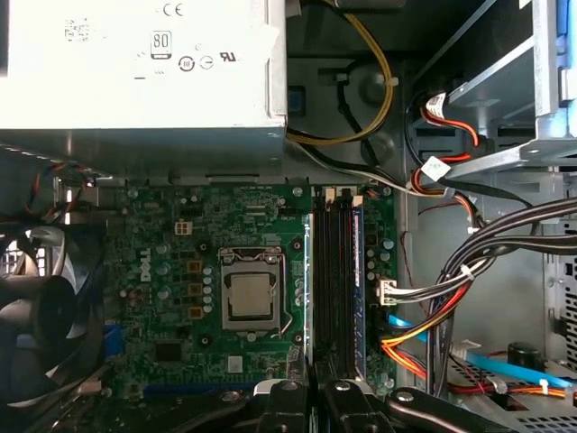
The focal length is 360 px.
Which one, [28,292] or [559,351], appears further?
[559,351]

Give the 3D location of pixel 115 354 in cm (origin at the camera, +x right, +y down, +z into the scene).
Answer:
(-13.6, 10.6, 28.2)

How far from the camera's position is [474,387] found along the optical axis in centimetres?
23.7

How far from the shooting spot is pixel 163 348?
28.4 centimetres

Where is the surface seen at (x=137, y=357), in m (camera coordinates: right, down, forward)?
(-0.120, 0.109, 0.285)

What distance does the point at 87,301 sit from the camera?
225 millimetres

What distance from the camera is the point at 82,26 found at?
145 millimetres

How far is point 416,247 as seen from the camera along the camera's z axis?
0.309m

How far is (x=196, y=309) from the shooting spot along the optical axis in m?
0.282

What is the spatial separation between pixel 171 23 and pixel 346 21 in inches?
5.39

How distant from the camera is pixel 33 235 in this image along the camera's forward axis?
183 mm

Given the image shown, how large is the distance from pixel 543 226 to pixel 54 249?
0.379m

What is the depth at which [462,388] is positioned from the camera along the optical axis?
237 mm

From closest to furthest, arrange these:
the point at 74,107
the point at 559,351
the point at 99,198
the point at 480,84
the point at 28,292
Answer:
the point at 74,107 < the point at 28,292 < the point at 480,84 < the point at 99,198 < the point at 559,351

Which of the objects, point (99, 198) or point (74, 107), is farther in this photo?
point (99, 198)

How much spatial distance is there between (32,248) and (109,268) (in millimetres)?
107

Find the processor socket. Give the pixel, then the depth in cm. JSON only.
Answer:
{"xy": [251, 299], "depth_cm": 28.3}

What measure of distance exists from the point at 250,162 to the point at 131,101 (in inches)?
4.00
